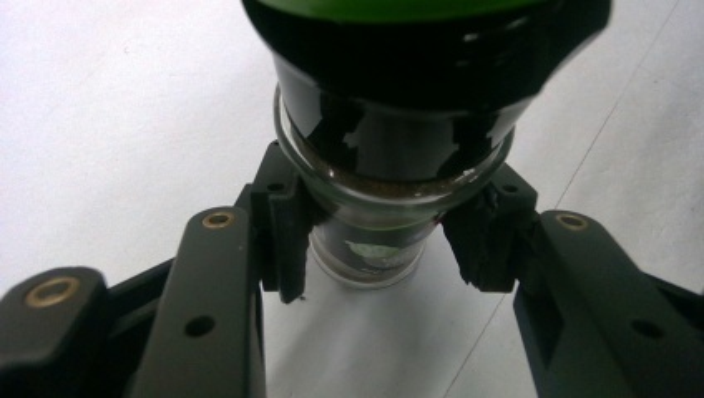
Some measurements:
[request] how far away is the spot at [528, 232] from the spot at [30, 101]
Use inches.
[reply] 7.8 in
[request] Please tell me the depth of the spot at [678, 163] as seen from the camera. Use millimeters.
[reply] 151 mm or so.
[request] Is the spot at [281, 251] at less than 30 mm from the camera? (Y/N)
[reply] N
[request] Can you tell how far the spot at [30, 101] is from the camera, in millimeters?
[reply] Around 154 mm.
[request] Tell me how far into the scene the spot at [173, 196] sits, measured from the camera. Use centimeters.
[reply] The spot at [173, 196] sits about 13.9 cm away.
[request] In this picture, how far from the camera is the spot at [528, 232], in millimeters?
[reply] Around 66 mm.
